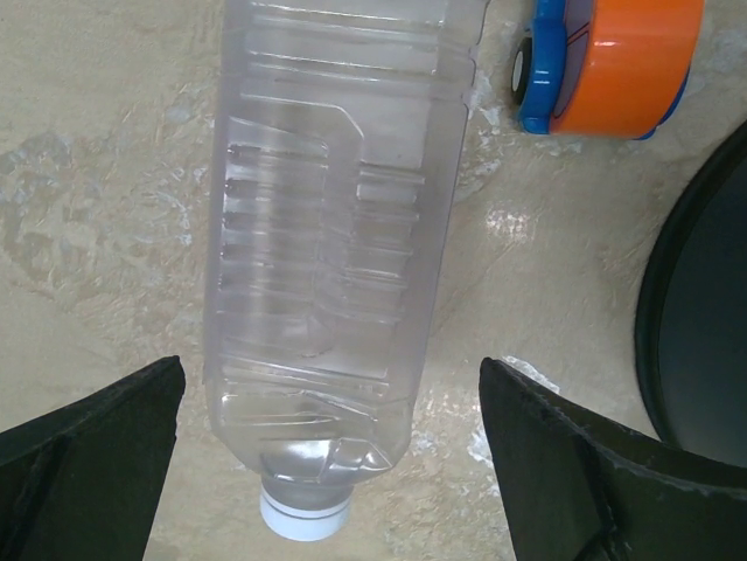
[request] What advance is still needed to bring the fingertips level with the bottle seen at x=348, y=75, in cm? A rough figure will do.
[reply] Estimated 6 cm.
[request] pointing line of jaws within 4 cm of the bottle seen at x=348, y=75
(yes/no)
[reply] No.
